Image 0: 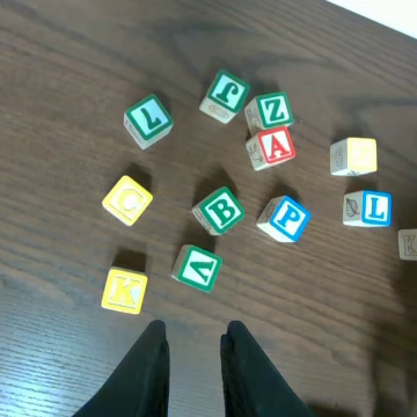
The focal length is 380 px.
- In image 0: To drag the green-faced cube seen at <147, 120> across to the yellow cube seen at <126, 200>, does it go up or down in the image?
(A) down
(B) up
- A
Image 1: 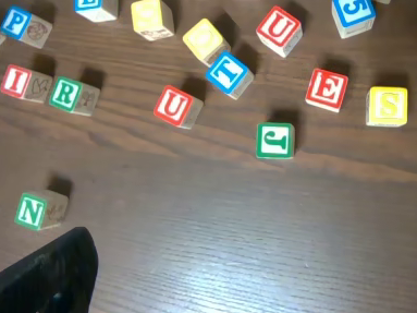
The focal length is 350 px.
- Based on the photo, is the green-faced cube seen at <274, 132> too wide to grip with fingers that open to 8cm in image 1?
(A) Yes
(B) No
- B
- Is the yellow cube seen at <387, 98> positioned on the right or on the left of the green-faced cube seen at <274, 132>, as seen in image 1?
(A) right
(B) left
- A
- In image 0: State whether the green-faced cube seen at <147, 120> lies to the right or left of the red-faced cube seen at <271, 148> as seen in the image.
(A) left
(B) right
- A
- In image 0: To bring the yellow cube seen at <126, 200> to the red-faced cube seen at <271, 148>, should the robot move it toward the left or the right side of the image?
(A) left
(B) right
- B
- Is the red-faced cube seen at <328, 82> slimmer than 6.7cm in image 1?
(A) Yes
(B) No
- A
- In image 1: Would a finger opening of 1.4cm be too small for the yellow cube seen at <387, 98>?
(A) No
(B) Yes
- B
